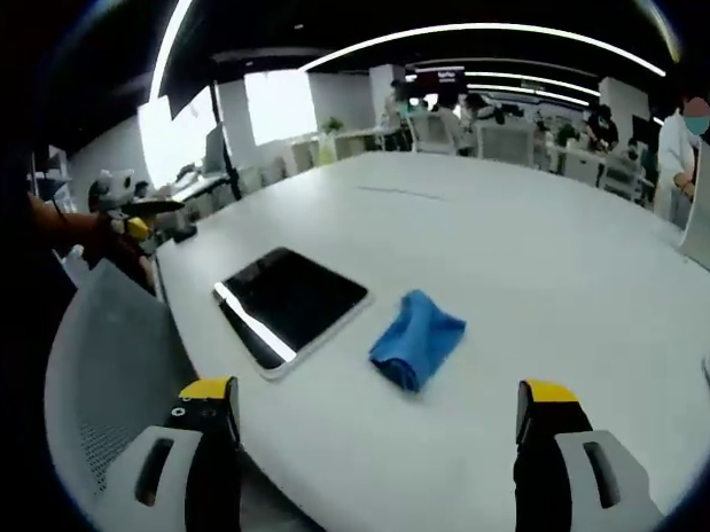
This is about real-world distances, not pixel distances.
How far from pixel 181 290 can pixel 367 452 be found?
1.412 ft

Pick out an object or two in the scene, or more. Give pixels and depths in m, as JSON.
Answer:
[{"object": "white counter", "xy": [538, 291], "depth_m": 0.248}, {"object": "blue cleaning cloth", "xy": [418, 337], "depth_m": 0.202}]

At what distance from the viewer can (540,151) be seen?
1.599 m

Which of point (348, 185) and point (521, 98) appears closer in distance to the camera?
point (348, 185)

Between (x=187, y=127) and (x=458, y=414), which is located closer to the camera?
(x=458, y=414)

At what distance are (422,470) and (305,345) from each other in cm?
16.5

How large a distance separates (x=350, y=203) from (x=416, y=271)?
0.328m

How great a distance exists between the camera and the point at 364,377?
20.5cm

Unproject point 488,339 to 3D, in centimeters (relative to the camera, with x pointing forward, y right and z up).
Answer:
(21.2, 13.5, -7.5)

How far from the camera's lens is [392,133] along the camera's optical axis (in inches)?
162.90

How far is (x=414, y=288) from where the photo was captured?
29.5 cm

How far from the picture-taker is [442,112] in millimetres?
1813

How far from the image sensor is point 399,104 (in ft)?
12.843

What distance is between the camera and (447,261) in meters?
0.332

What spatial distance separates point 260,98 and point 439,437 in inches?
223.06

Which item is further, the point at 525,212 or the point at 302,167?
the point at 302,167

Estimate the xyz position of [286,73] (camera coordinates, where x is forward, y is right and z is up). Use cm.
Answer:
(403.4, -160.4, 435.4)

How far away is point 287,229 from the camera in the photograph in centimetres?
51.2
